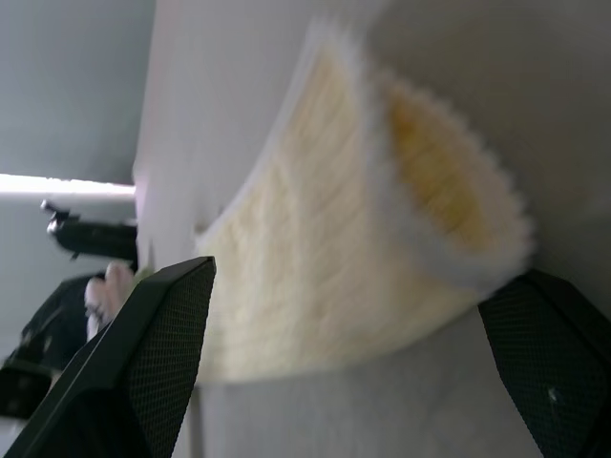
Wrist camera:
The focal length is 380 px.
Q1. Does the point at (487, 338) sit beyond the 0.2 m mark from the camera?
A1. No.

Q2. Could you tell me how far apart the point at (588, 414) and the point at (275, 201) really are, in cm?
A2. ~14.2 cm

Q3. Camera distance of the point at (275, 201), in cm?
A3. Looks like 18.2 cm.

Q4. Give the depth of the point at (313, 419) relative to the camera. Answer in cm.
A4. The camera is 17.5 cm from the point at (313, 419).

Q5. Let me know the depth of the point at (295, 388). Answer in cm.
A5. Looks like 18.9 cm.

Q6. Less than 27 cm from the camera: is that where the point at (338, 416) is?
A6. Yes.

